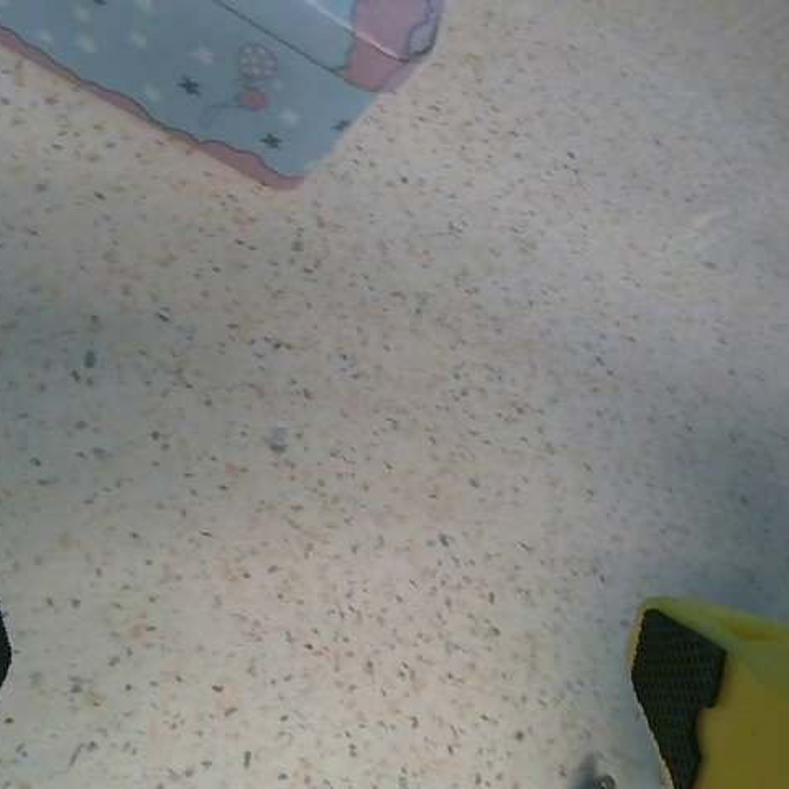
**Question:** Give the horizontal offset in the image from the fingertips to the pale blue cartoon box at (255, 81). Give it in m.
**Answer:** left by 0.018m

**Question:** Give the horizontal offset in the image from the fingertips to the box lid. Give it in m.
**Answer:** right by 0.014m

**Question:** Robot self-check: advance 0.09m in gripper direction; still short of the box lid?
**Answer:** yes

**Question:** How far to go forward till I'm level with the pale blue cartoon box? Give it in m.
**Answer:** approximately 0.136m

